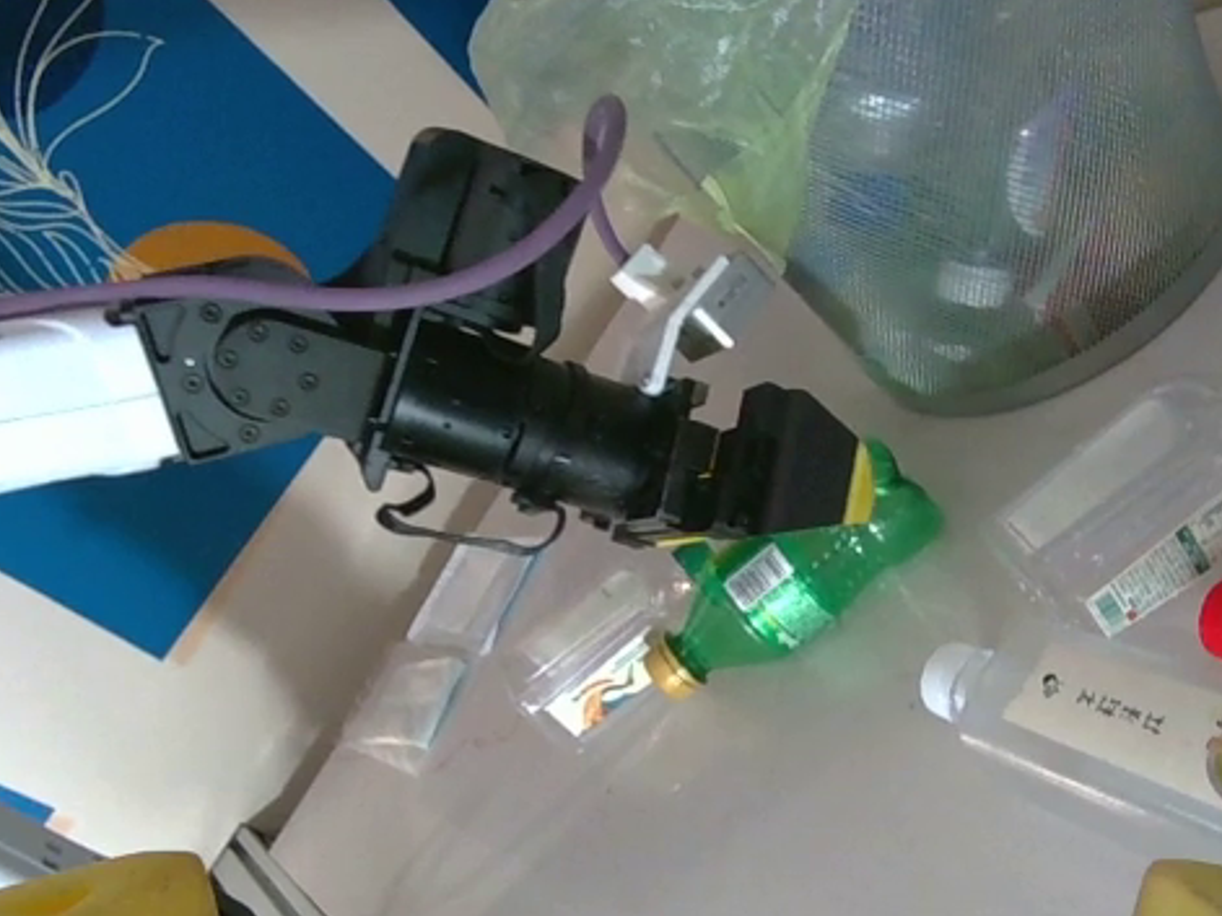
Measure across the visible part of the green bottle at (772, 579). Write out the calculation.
Actual size ~ 15.4 cm
Edge pixels: (650, 650), (922, 494)
Size in pixels = sqrt((922 - 650)**2 + (650 - 494)**2) = 314 px
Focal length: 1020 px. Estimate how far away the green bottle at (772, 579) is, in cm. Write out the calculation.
Depth = focal length * actual size / size in pixels = 1020 * 15.4 / 314 = 50.0 cm
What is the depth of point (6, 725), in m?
0.696
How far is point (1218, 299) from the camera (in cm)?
46.5
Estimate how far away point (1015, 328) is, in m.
0.473
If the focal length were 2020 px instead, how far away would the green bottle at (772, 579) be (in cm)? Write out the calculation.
Depth = focal length * actual size / size in pixels = 2020 * 15.4 / 314 = 99.1 cm
